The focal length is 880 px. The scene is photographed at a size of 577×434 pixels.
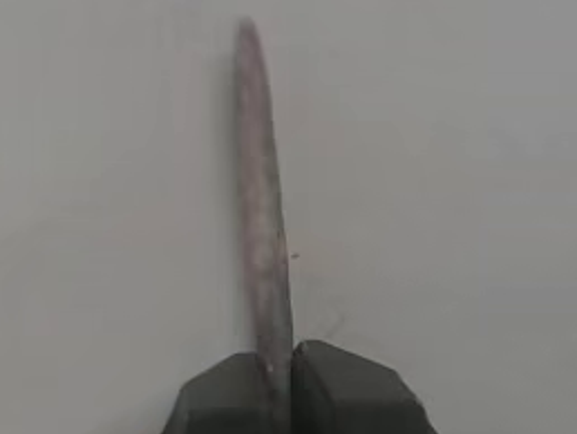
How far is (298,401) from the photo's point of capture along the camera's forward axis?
86mm

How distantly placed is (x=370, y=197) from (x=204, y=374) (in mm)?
35

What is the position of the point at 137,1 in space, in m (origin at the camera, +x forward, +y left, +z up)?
(0.116, 0.020, 0.028)

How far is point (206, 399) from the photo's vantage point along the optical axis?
79 mm

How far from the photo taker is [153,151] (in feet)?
0.357

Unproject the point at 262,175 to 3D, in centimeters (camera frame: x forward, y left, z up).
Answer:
(10.8, 0.3, 0.5)

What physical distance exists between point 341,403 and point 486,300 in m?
0.035

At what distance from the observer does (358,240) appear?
0.108 meters

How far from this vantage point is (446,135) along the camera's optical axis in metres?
0.112

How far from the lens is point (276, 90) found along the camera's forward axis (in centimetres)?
11.3

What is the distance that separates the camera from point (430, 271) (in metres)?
0.107

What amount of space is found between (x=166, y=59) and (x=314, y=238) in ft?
0.098

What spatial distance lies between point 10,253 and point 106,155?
0.017m

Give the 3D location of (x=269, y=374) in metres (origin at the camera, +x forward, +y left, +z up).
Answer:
(0.097, 0.002, -0.017)

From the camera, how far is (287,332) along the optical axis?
0.332 ft

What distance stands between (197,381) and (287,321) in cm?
2.1

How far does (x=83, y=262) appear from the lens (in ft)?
0.341
